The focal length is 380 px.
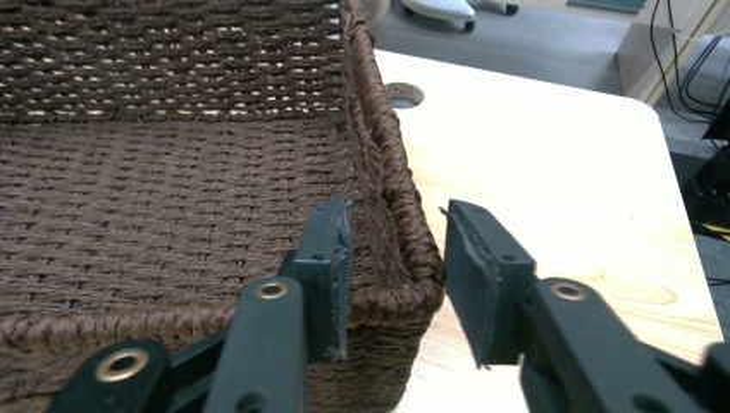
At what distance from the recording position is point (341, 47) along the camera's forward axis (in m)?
0.294

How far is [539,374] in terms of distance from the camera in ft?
0.218

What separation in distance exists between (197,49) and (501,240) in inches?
11.64

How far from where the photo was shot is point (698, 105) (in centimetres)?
144.5

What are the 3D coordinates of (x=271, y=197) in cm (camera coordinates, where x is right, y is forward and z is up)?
(-6.9, 27.6, 0.7)

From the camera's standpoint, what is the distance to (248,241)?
0.826ft

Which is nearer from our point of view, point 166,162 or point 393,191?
point 393,191

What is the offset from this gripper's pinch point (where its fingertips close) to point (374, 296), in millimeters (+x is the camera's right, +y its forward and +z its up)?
(-6, -20, -16)

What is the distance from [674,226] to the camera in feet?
0.906

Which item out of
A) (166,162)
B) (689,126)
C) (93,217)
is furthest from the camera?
(689,126)

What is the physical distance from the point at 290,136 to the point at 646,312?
0.283m

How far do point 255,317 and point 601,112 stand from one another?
0.415 m

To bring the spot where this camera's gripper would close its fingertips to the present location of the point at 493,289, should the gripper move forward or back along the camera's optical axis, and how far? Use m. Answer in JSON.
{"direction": "back", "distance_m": 0.039}

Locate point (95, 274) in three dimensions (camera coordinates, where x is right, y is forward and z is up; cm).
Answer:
(-16.8, 23.2, -4.3)

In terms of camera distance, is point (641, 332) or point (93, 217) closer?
point (641, 332)

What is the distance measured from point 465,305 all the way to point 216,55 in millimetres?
289

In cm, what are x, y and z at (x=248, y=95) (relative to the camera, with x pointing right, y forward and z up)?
(-9.9, 32.1, 9.5)

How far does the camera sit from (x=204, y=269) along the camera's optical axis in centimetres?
23.8

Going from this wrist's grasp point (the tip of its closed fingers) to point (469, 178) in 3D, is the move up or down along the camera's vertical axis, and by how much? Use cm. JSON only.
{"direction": "up", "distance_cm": 2.9}

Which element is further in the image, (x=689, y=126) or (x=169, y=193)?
(x=689, y=126)

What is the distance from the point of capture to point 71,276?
231mm

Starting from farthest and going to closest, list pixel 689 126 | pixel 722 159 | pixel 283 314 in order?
pixel 689 126 → pixel 722 159 → pixel 283 314

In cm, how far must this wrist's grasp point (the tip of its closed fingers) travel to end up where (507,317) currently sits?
4.5

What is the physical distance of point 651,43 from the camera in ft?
4.363

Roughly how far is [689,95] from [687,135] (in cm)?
18.9

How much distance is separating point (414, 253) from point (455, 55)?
1.719 m

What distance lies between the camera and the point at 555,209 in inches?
11.21
